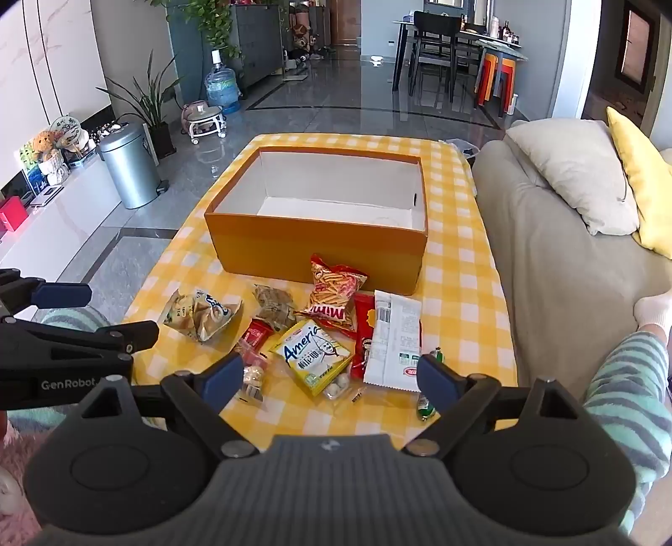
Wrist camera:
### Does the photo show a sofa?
Yes

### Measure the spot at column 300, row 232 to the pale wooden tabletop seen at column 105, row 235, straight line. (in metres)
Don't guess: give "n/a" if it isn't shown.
n/a

